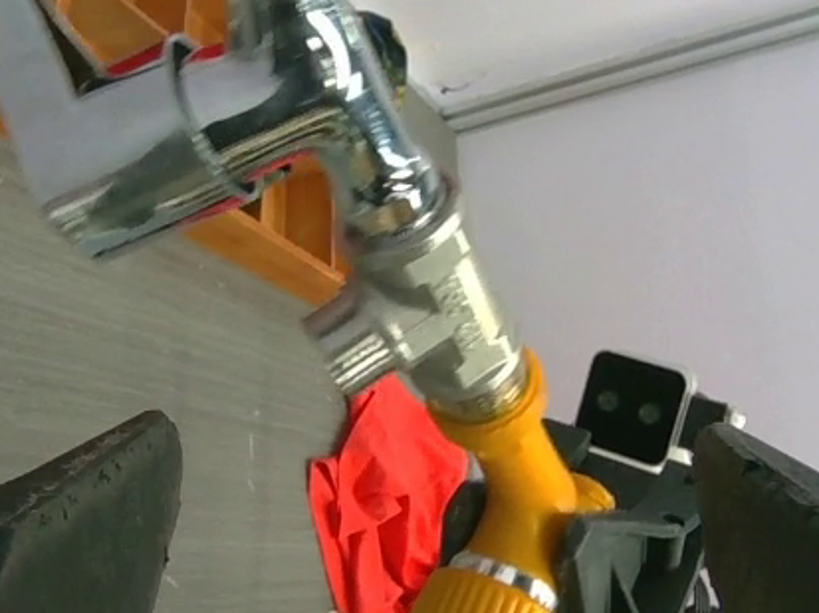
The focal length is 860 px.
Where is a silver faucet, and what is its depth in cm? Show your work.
Location: (157, 147)
Edges: (31, 189), (381, 68)
Size in the image = √((381 − 31)² + (189 − 68)²) = 370 px
Actual size ≈ 5.7 cm
Distance = focal length × actual size / size in the image = 860 × 5.7 / 370 = 13.2 cm
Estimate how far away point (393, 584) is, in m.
0.703
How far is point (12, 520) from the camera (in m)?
0.096
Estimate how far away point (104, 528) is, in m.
0.116
